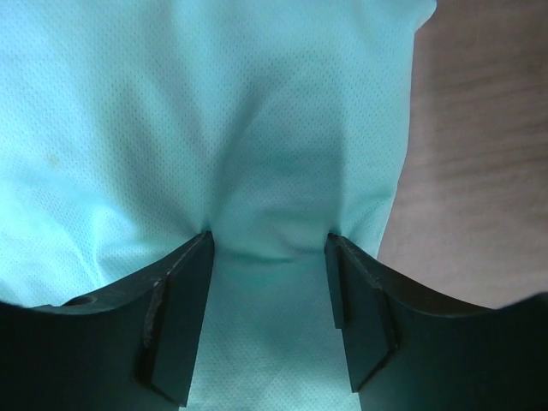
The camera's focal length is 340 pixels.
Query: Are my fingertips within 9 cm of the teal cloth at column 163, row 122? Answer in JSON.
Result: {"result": true}
